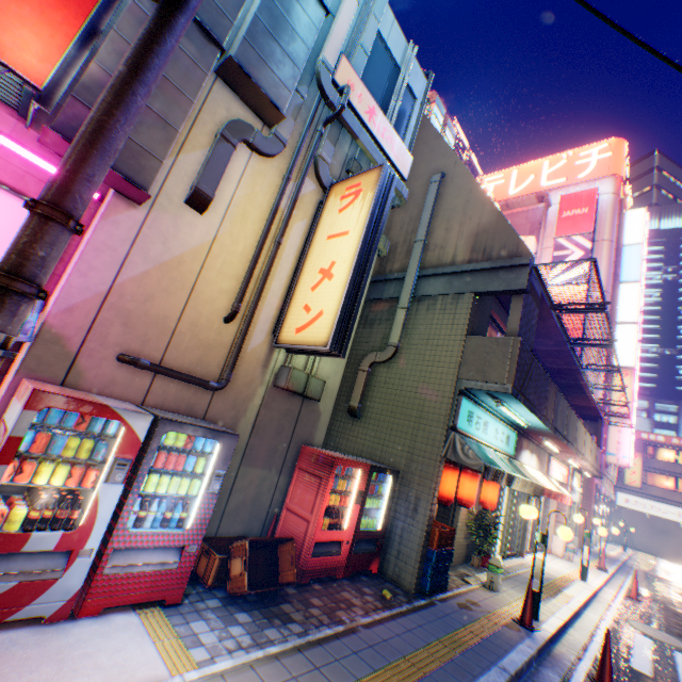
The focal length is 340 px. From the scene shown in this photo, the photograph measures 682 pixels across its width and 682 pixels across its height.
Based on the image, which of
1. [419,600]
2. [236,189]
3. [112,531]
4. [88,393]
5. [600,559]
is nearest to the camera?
[112,531]

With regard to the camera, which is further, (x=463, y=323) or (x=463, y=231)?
(x=463, y=231)

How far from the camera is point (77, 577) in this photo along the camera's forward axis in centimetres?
340

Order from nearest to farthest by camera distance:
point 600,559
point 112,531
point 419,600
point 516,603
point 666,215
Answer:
point 112,531, point 419,600, point 516,603, point 600,559, point 666,215

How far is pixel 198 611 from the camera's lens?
13.7 ft

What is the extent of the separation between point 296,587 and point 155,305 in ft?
16.1

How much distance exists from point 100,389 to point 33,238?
306cm

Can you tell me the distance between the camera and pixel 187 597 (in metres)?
4.38

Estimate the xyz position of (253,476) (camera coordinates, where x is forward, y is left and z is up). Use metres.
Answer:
(5.95, 1.53, -2.37)

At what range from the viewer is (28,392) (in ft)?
10.6

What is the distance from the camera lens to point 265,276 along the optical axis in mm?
5762

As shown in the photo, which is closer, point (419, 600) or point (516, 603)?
point (419, 600)

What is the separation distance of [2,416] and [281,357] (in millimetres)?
3704

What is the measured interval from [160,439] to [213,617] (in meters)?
2.29

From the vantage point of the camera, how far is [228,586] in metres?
4.73

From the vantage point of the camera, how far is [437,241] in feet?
31.4

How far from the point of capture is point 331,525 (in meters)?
6.18

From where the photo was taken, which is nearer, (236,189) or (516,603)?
(236,189)

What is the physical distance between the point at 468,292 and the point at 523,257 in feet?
4.53

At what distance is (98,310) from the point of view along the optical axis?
167 inches

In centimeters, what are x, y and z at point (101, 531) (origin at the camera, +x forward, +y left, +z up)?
(354, 249, -198)

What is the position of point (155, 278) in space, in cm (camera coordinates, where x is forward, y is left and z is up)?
(470, 256, 86)

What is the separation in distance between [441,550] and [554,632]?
8.78ft
